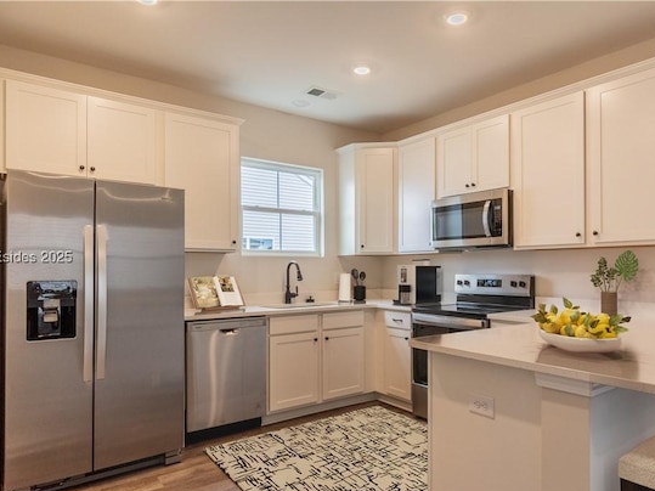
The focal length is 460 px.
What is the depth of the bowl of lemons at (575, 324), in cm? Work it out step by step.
Edge pixels: (532, 316), (621, 341)
Real size ~ 33.1 cm
Size in pixels = sqrt((621 - 532)**2 + (341 - 316)**2) = 92 px
Distance from the camera = focal length * real size / size in pixels = 460 * 33.1 / 92 = 165.5 cm
